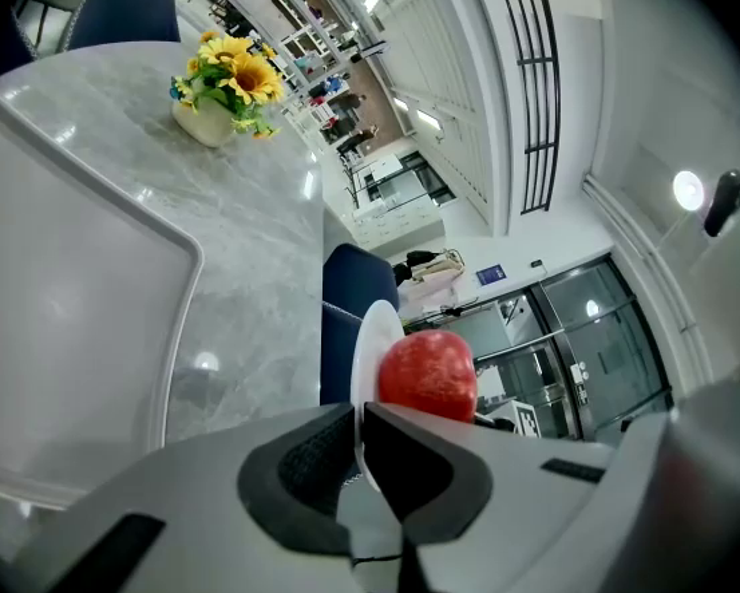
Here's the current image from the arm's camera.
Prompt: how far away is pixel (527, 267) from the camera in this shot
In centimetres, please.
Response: 280.0 centimetres

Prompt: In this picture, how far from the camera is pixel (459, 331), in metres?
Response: 3.090 metres

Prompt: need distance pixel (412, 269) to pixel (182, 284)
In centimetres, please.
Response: 325.9 centimetres

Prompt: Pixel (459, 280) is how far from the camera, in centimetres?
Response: 312.7 centimetres

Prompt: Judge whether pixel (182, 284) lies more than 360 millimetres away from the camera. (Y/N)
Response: N

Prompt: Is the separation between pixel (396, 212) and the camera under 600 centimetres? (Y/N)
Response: Y

